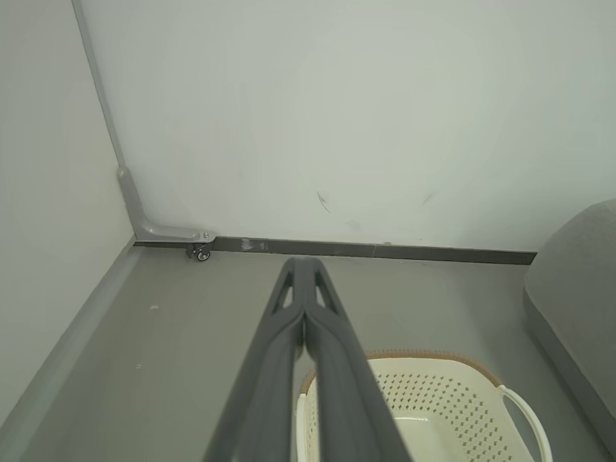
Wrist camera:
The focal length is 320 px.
* **the surface at (56, 34) vs the surface at (181, 307) closest:** surface at (56, 34)
* **the surface at (73, 341) vs the surface at (486, 233) closest:** surface at (73, 341)
* **Euclidean distance the surface at (56, 34) to the surface at (85, 341) (inches):** 24
* **depth to the surface at (482, 282) (inches):** 34
* **proximity winner the surface at (483, 296) vs the surface at (85, 341):** surface at (85, 341)
* **real distance the surface at (486, 233) to the surface at (73, 341) (inches):** 41
* **spatial distance the surface at (181, 307) to the surface at (483, 296) (inches):** 30
